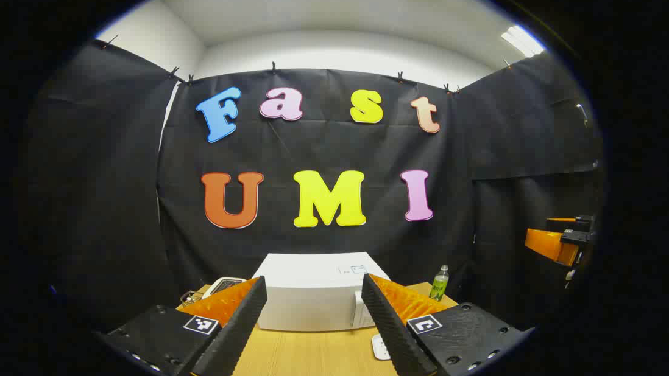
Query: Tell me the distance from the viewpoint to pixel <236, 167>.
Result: 34.2 inches.
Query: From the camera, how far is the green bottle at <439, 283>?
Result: 23.6 inches.
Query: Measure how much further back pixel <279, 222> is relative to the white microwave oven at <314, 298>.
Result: 16.6 inches.
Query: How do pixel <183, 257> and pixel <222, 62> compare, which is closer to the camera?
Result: Pixel <183, 257>.
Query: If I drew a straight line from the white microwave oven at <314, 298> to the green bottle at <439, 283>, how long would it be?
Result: 19.6 inches.
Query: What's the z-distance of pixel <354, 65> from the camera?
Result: 41.3 inches.
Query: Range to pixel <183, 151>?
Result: 30.4 inches.
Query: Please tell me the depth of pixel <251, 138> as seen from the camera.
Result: 35.6 inches.
